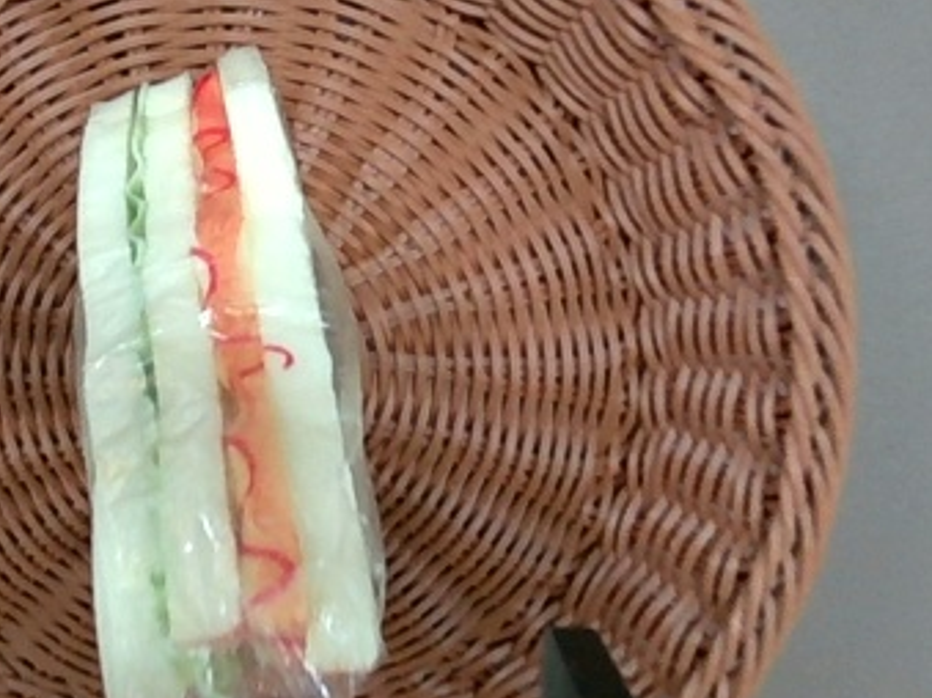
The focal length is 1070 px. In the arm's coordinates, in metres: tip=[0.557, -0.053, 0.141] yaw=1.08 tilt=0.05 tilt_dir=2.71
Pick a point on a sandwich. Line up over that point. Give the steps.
Sandwich: pixel (218, 457)
Spot straight below the gripper: (244, 597)
Error right in the picture ≈ -0.005 m
Error up in the picture ≈ 0.020 m
Picture right, in the arm's axes = (cos(yaw), sin(yaw)) = (cos(1.08), sin(1.08)) = (0.471, 0.882)
Picture up, in the arm's axes = (-sin(yaw), cos(yaw)) = (-0.882, 0.471)
Move = error right × picture right + error up × picture up = -0.005 × (0.471, 0.882) + 0.020 × (-0.882, 0.471) = (-0.020, 0.005) m
New position = tip + move = (0.557, -0.053) + (-0.020, 0.005) = (0.537, -0.048) m
Distance to move = √((-0.020)² + 0.005²) = 0.021 m
Already lined up (within 0.02 m)? 0.021 ≥ 0.02, so no
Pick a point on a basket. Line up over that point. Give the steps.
Basket: pixel (584, 97)
Spot straight below the gripper: (244, 597)
Error right in the picture ≈ 0.083 m
Error up in the picture ≈ 0.091 m
Picture right, in the arm's axes = (cos(yaw), sin(yaw)) = (cos(1.08), sin(1.08)) = (0.471, 0.882)
Picture up, in the arm's axes = (-sin(yaw), cos(yaw)) = (-0.882, 0.471)
Move = error right × picture right + error up × picture up = 0.083 × (0.471, 0.882) + 0.091 × (-0.882, 0.471) = (-0.041, 0.116) m
New position = tip + move = (0.557, -0.053) + (-0.041, 0.116) = (0.516, 0.063) m
Distance to move = √((-0.041)² + 0.116²) = 0.123 m
Already lined up (within 0.02 m)? 0.123 ≥ 0.02, so no
